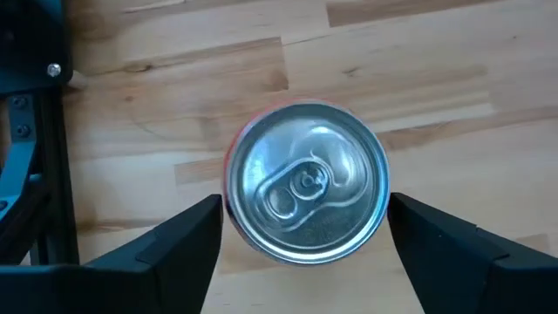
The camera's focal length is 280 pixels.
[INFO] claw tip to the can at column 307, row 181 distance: 1.2 centimeters.
